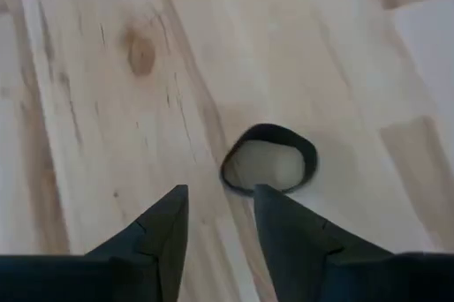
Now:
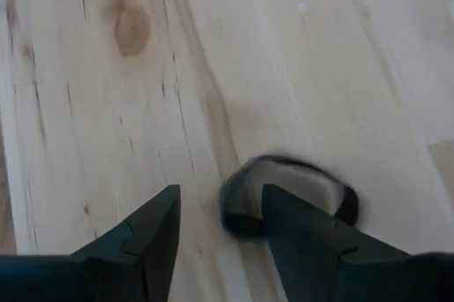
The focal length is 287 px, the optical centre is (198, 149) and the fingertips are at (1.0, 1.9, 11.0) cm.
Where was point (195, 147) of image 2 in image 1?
[196, 143]
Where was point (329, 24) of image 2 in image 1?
[295, 38]
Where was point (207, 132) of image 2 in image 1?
[204, 132]
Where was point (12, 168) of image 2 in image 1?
[58, 166]
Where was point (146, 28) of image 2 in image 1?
[152, 54]
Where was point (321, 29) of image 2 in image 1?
[289, 43]
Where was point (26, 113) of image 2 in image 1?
[65, 125]
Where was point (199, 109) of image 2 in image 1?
[197, 114]
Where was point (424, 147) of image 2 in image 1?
[373, 129]
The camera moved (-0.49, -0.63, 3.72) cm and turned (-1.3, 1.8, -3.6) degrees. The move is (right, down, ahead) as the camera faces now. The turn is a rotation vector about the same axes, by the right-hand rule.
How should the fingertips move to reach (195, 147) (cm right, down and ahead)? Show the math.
Match in image 1: (196, 143)
Lens distortion: small
Corrected for the turn = (196, 143) rotated by (1.3, -1.8, 3.6) degrees = (188, 136)
Parallax in y = 136 - 147 = -11 px
Pixels from centre = 136 - 149 = -13 px
Depth = (focal length × move down - pixels from centre × move ahead) / parallax = (287 × (-0.63) - (-13) × 3.72) / (-11) = (-180.81 - (-48.36)) / (-11) = -132.45 / (-11) = 12.0 cm
Right of the camera = (x - centre x) × depth / focal length = (195 - 198) × 12.0 / 287 = -0.1 cm
Down from the camera = (y - centre y) × depth / focal length = (147 - 149) × 12.0 / 287 = -0.1 cm
Offset = (right, down, depth) - fingertips = (-0.1, -0.1, 12.0) - (1.0, 1.9, 11.0) = (-1.1, -2.0, 1.0) cm
Between the fingers? no
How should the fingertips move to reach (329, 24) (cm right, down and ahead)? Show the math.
Match in image 1: (295, 38)
Lens distortion: small
Corrected for the turn = (295, 38) rotated by (1.3, -1.8, 3.6) degrees = (293, 38)
Parallax in x = 293 - 329 = -36 px
Pixels from centre = 293 - 198 = 95 px
Depth = (focal length × move right - pixels from centre × move ahead) / parallax = (287 × (-0.49) - 95 × 3.72) / (-36) = (-140.63 - 353.4) / (-36) = -494.03 / (-36) = 13.7 cm
Right of the camera = (x - centre x) × depth / focal length = (329 - 198) × 13.7 / 287 = 6.3 cm
Down from the camera = (y - centre y) × depth / focal length = (24 - 149) × 13.7 / 287 = -6.0 cm
Offset = (right, down, depth) - fingertips = (6.3, -6.0, 13.7) - (1.0, 1.9, 11.0) = (5.3, -7.9, 2.7) cm
Between the fingers? no
